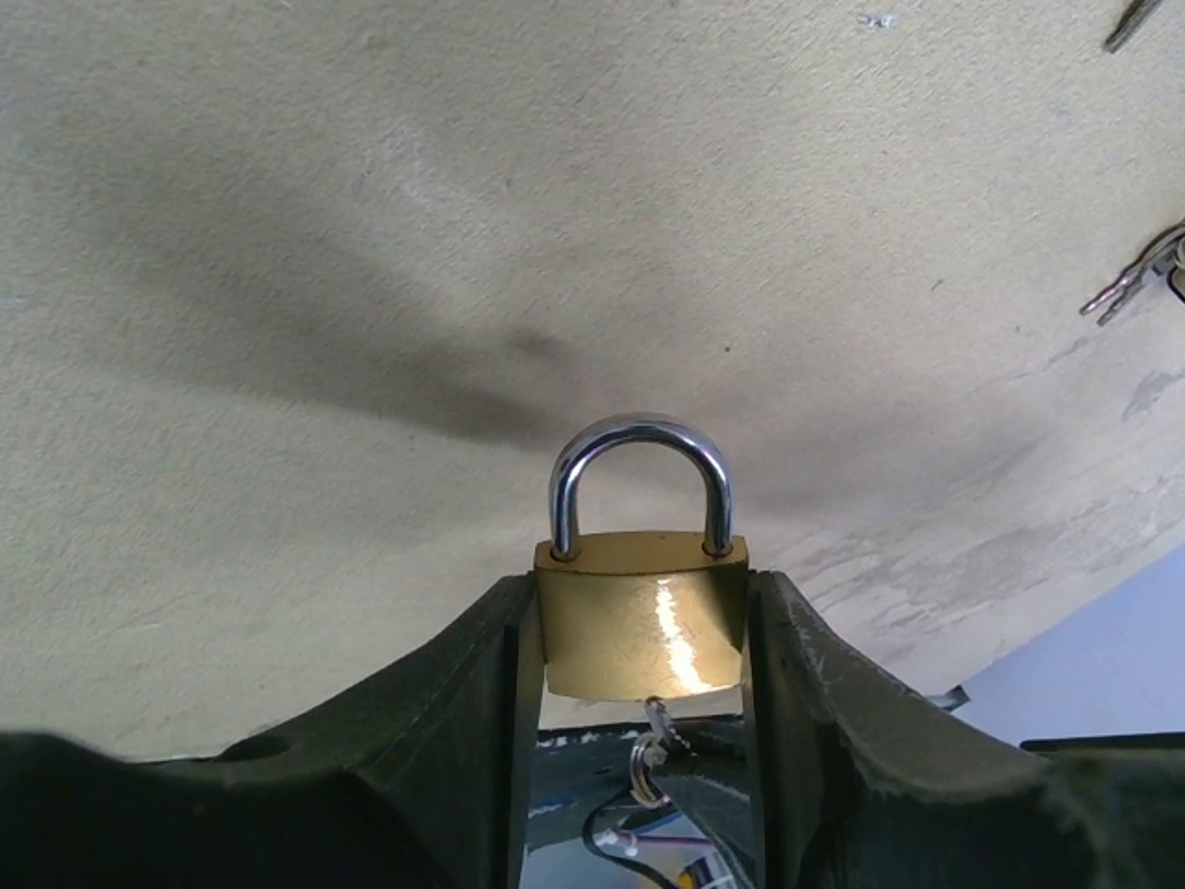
estimated 3D distance, the silver shackle at [632, 426] to the brass padlock at [637, 588]:
1 inch
sensor-to-silver shackle distance:
5 inches
depth of the brass padlock:
5 inches
